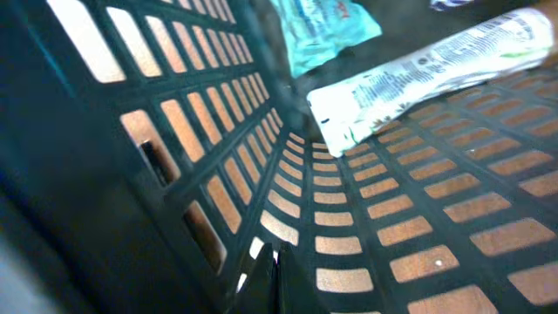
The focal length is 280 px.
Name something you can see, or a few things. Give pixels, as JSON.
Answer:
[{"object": "long white printed sachet", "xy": [436, 70]}, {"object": "teal wrapper", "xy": [323, 27]}]

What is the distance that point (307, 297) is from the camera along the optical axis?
6.3cm

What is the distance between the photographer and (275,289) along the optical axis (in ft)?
0.230
